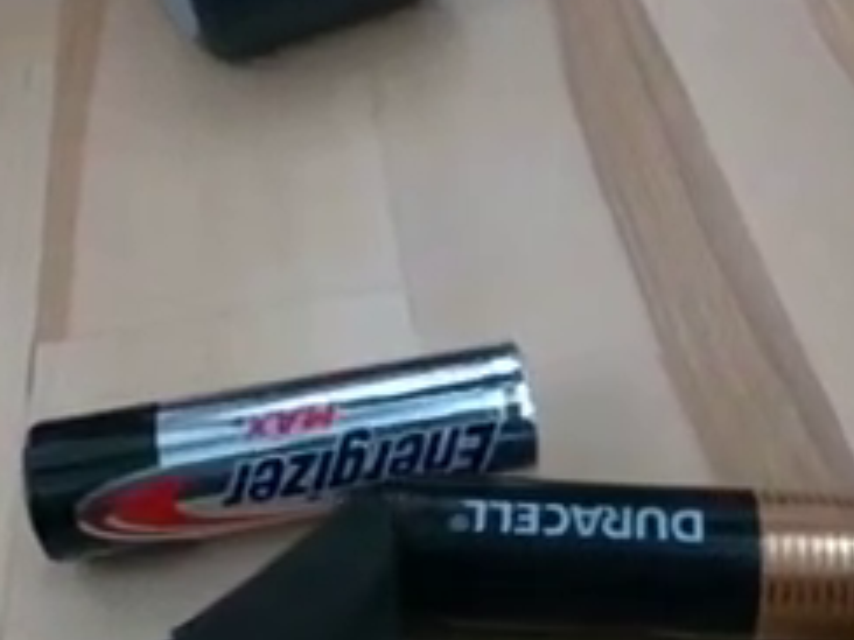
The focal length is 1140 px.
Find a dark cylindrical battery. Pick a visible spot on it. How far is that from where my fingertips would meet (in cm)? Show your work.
Where the fingertips would meet: at (629, 549), depth ≈ 10.9 cm
Dark cylindrical battery: at (684, 561), depth ≈ 10.1 cm
Forward = object depth − fingertip depth = 10.1 − 10.9 = -0.8 cm
Right of the fingertips ≈ 0.4 cm
Down from the fingertips ≈ 0.0 cm
Total distance = √(forward² + right² + down²) = √((-0.8)² + 0.4² + 0.0²) = 0.9 cm
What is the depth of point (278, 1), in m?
0.160
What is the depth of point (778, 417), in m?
0.126
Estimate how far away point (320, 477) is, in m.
0.111
